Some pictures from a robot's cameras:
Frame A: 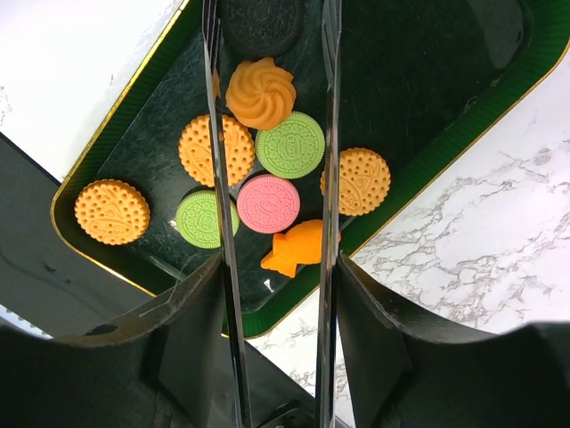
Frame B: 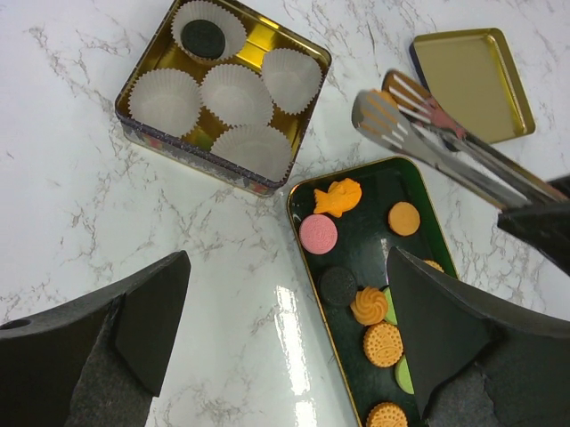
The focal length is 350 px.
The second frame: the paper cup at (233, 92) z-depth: 0.376 m
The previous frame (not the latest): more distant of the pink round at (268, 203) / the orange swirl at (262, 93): the pink round
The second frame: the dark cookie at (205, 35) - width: 0.047 m
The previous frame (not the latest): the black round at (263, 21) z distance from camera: 0.190 m
